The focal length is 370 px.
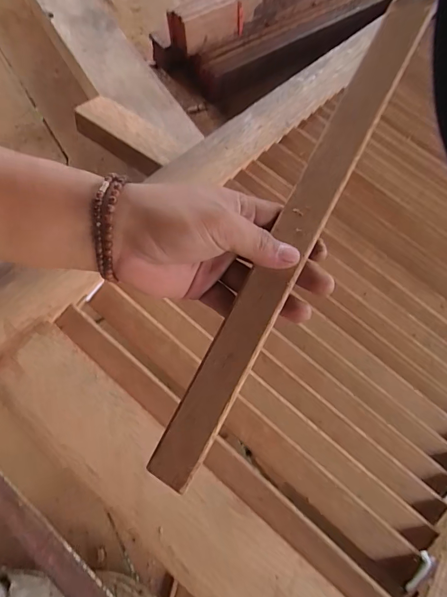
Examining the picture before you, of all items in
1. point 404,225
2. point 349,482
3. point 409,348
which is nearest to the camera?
point 349,482

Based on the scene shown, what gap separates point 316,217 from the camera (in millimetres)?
249

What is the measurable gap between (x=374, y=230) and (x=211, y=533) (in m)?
0.383

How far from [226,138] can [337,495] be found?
42.1 cm

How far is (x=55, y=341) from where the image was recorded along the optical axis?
0.318 meters

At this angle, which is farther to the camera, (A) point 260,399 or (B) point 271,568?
(A) point 260,399

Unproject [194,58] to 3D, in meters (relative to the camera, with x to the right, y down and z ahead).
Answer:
(-0.062, -0.514, 0.772)

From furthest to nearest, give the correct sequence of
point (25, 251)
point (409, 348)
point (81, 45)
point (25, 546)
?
1. point (81, 45)
2. point (409, 348)
3. point (25, 546)
4. point (25, 251)

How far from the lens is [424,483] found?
0.345m

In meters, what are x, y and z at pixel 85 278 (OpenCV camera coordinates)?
(-0.133, -0.020, 0.348)

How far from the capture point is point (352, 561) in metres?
0.300

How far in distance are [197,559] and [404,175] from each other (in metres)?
0.531

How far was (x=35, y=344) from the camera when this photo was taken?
31.2 cm

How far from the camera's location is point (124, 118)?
0.510 m

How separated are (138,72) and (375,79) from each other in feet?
1.895

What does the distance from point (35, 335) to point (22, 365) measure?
28 millimetres

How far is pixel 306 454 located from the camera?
0.332 metres

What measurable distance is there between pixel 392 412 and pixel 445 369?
86 mm

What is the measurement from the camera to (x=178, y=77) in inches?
32.87

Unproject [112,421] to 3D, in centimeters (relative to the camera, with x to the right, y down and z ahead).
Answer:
(-9.1, 10.1, 30.0)

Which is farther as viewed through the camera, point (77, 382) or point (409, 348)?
point (409, 348)

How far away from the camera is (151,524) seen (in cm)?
27.4

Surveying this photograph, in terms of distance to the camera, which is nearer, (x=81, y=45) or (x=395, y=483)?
(x=395, y=483)
